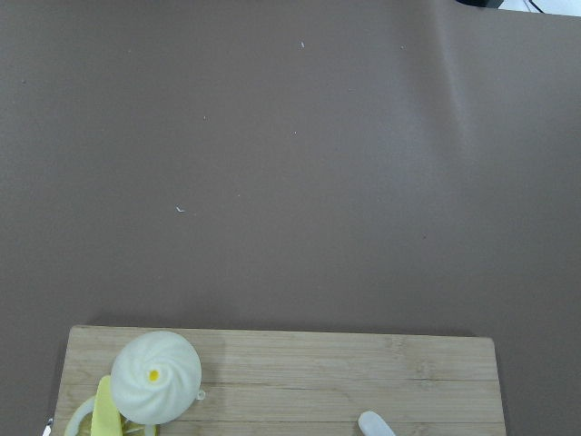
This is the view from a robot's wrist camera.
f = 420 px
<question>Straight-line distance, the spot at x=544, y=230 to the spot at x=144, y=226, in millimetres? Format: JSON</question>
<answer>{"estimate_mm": 363}</answer>
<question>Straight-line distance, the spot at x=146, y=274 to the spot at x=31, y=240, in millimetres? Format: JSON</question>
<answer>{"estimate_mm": 93}</answer>
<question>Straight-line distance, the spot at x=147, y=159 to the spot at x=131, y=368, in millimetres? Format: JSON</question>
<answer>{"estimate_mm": 179}</answer>
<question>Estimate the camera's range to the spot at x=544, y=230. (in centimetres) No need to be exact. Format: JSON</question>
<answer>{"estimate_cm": 40}</answer>
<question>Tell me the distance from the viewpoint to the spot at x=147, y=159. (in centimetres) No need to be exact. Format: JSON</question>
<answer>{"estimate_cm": 37}</answer>
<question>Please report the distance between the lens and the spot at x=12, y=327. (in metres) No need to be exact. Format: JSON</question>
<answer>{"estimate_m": 0.31}</answer>
